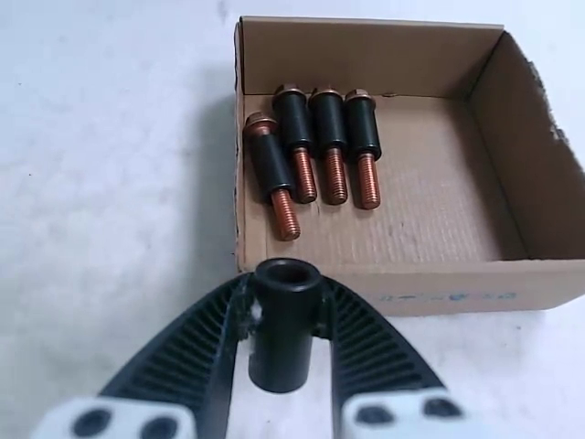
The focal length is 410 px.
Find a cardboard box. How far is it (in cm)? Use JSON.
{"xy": [476, 229], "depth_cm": 22.0}
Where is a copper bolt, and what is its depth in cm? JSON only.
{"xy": [334, 159], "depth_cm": 22.2}
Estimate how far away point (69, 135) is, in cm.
23.1
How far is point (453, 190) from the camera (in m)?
0.23
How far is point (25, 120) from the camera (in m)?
0.23
